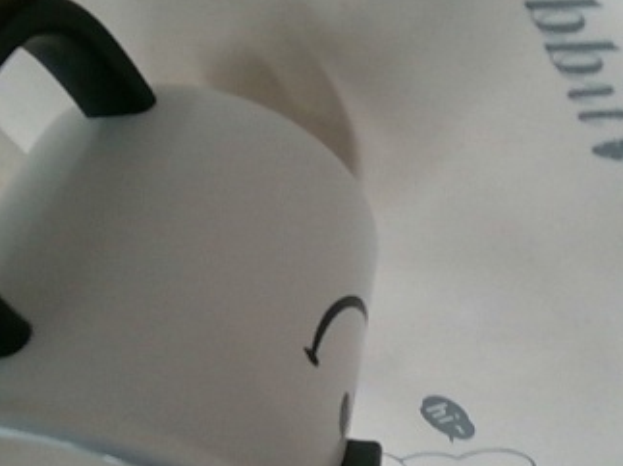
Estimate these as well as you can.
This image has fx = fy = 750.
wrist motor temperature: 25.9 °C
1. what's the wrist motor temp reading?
25.9 °C
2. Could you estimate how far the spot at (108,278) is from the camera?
It's roughly 4.7 in from the lens.
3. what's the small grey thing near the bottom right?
It's a printed speech bubble with "hi" written in it.
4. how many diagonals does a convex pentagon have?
A convex pentagon has five diagonals.
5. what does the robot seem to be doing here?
It looks like it's up close to a white object with black parts, maybe to pick it up, but the exact task isn't clear.
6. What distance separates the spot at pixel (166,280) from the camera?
The depth is 4.8 in.
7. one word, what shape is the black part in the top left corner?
Curved
